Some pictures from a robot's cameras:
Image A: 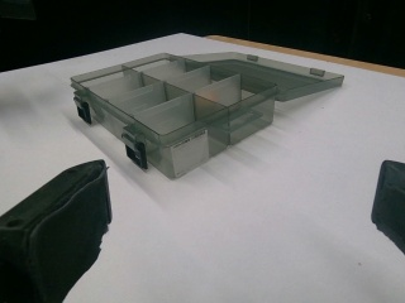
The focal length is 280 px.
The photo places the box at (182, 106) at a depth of 251 mm.
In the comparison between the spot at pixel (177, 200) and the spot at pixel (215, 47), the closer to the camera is the spot at pixel (177, 200).
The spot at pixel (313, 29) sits 1379 mm from the camera.
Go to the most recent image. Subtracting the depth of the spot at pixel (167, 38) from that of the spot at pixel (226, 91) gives -369 mm.
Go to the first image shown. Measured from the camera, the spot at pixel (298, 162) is 223 mm away.
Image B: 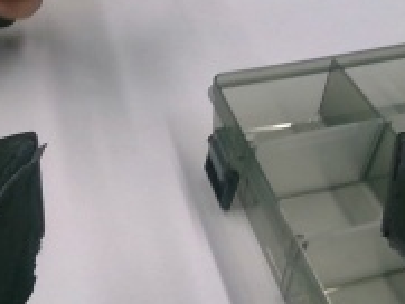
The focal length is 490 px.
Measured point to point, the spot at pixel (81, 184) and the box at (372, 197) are 141 mm apart.
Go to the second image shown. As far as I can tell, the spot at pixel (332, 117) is 258 mm from the camera.
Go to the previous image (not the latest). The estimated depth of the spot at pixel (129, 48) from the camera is 594 mm.
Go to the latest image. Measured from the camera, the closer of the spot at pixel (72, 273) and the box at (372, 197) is the spot at pixel (72, 273).
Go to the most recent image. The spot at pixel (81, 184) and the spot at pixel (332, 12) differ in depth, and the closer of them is the spot at pixel (81, 184).
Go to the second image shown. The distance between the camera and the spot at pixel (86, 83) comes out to 293 mm.
